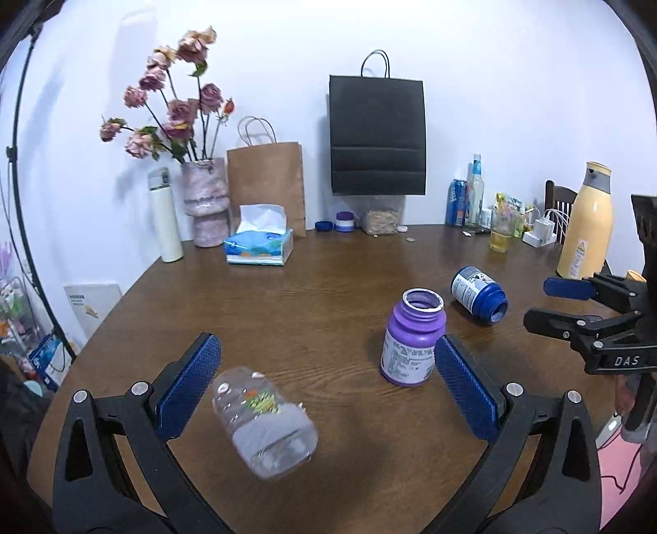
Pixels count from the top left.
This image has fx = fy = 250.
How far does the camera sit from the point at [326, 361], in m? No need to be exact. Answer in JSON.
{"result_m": 0.29}
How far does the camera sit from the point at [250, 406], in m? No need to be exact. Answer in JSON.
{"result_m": 0.16}
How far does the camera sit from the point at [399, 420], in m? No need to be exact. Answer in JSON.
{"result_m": 0.21}
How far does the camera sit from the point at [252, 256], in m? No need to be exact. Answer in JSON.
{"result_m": 0.53}
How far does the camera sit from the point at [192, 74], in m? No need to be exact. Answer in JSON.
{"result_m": 0.35}
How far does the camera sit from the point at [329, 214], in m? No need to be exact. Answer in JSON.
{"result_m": 0.78}
